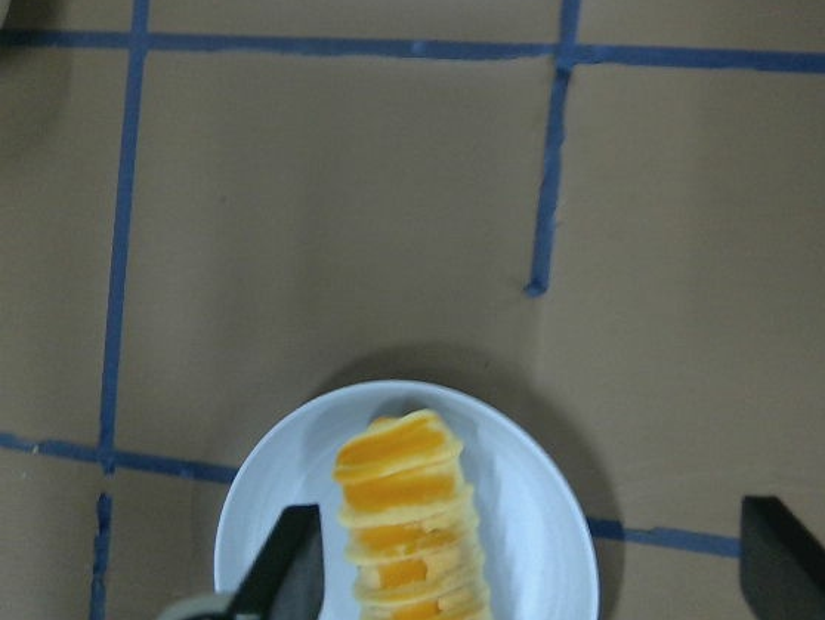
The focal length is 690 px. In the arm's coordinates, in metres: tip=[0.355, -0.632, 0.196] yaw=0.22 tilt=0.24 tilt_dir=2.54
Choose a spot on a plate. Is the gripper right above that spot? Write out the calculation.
Plate: pixel (540, 568)
Going straight down, the gripper lands at: (566, 402)
Error right in the image ≈ -0.015 m
Error up in the image ≈ -0.085 m
Image right, in the arm's axes = (cos(yaw), sin(yaw)) = (cos(0.22), sin(0.22)) = (0.976, 0.218)
Image up, in the arm's axes = (-sin(yaw), cos(yaw)) = (-0.218, 0.976)
Move = error right × image right + error up × image up = -0.015 × (0.976, 0.218) + (-0.085) × (-0.218, 0.976) = (0.004, -0.086) m
Target = tip + move = (0.355, -0.632) + (0.004, -0.086) = (0.359, -0.718) m
Length of the move = √(0.004² + (-0.086)²) = 0.086 m
Lined up (within 0.02 m)? 0.086 ≥ 0.02, so no
